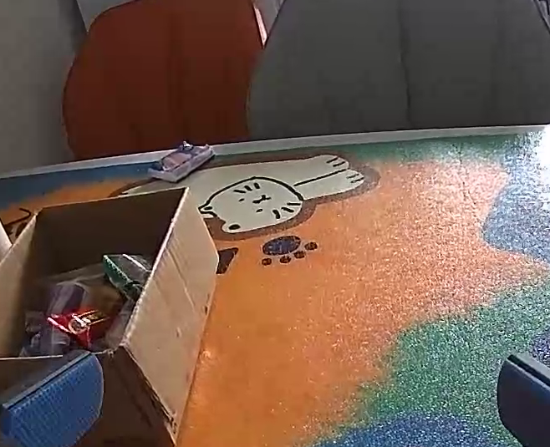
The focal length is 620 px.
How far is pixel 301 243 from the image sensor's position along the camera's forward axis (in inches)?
23.45

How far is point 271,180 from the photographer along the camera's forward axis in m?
0.72

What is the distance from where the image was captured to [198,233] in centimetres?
52.2

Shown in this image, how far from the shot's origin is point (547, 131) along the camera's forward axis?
26.21 inches

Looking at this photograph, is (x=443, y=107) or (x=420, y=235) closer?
(x=420, y=235)

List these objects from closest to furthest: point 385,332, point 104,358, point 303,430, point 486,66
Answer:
1. point 104,358
2. point 303,430
3. point 385,332
4. point 486,66

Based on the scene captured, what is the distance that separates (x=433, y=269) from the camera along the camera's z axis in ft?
1.69

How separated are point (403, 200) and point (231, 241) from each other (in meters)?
0.18

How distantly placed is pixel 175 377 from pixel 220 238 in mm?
240

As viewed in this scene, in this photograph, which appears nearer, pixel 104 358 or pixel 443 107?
pixel 104 358

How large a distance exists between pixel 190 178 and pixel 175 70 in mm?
486

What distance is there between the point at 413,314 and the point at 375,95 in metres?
0.53

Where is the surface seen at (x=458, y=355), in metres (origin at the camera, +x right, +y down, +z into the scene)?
(0.130, 0.094, 0.425)

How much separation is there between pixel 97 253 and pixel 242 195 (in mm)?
201

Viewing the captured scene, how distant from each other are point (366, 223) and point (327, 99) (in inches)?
15.25

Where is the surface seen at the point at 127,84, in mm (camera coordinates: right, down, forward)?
(-298, -278, 1215)

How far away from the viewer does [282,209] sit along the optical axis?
65.9 centimetres

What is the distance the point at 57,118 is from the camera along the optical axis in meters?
1.33

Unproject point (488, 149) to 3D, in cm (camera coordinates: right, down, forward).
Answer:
(23.7, -8.2, 66.2)

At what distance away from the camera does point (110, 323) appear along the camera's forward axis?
46.7 centimetres

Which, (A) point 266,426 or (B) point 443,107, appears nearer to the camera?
(A) point 266,426

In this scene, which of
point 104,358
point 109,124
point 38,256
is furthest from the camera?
point 109,124

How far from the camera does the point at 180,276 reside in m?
0.46
